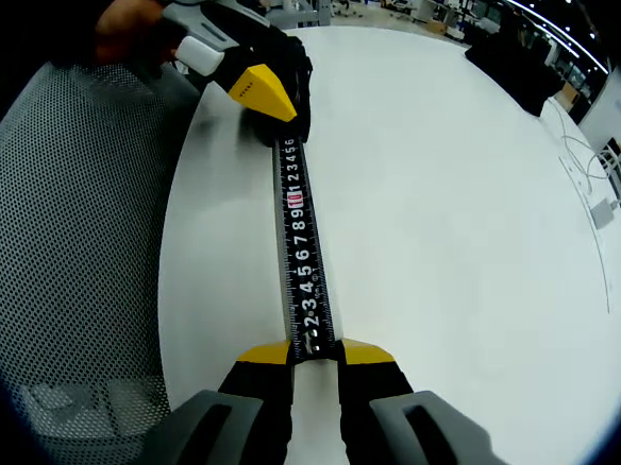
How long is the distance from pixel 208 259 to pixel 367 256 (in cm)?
11.1

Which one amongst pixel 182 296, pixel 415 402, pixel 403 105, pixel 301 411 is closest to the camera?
pixel 415 402

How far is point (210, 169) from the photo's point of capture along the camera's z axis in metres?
0.183

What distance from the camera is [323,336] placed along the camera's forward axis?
116mm

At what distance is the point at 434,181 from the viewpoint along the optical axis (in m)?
0.171

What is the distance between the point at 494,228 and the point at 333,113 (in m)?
0.191

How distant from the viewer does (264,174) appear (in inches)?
6.97

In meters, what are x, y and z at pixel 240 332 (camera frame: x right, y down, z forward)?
(-0.044, 0.064, 0.130)

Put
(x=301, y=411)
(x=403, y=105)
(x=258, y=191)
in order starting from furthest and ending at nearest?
1. (x=403, y=105)
2. (x=258, y=191)
3. (x=301, y=411)

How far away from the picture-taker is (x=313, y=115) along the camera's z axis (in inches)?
8.13

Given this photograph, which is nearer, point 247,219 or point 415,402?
point 415,402

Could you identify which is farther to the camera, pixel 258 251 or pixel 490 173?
pixel 490 173

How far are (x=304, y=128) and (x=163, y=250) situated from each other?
5.99 inches

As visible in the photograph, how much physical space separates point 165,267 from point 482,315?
0.245 metres

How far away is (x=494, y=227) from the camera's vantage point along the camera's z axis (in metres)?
0.152

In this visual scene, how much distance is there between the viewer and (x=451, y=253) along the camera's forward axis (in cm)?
14.6

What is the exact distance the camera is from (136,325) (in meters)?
0.131

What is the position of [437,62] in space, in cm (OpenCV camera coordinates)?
(24.1, -32.5, 28.5)

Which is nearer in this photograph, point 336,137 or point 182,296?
point 182,296

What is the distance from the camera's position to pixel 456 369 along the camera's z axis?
0.111m

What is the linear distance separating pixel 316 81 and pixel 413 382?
317mm

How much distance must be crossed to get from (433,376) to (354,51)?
0.433 m

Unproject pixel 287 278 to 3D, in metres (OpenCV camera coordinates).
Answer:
(-0.014, 0.027, 0.132)
